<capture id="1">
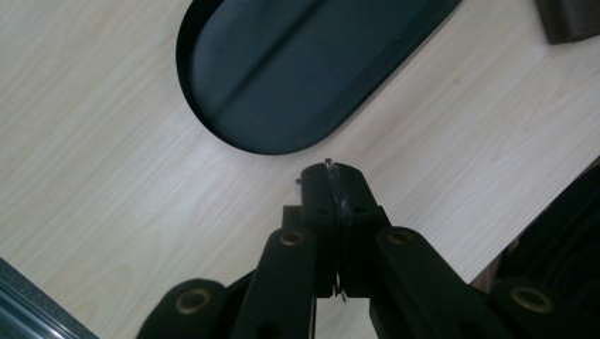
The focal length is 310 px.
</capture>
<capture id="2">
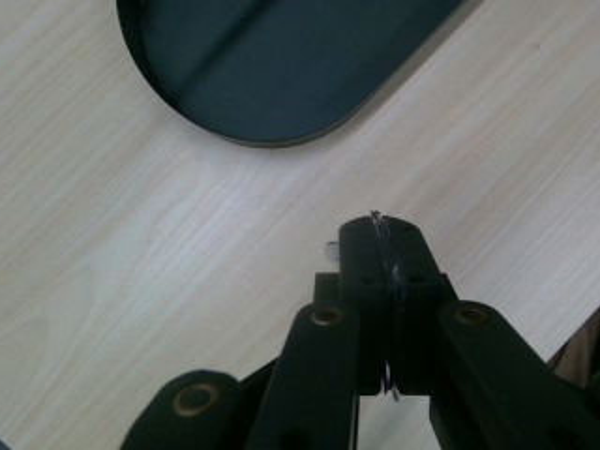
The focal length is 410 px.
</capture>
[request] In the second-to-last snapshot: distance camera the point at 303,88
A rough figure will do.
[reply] About 0.28 m.
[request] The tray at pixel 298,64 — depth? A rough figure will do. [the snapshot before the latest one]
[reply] Looks like 0.27 m.
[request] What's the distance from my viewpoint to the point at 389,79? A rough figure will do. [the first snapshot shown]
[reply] Somewhere near 0.28 m.
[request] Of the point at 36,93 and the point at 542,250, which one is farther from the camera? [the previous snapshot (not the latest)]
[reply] The point at 542,250 lies farther out.
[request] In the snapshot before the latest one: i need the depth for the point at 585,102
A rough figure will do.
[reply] Roughly 0.29 m from the viewpoint.
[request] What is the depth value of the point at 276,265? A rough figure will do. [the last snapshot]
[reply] Around 0.26 m.
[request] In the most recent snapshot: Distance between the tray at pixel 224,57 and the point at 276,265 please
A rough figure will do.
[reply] Somewhere around 0.13 m.
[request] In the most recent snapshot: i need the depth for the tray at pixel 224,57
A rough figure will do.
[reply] Maybe 0.25 m.
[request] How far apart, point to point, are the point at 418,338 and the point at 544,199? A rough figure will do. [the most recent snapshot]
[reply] Looks like 0.22 m.
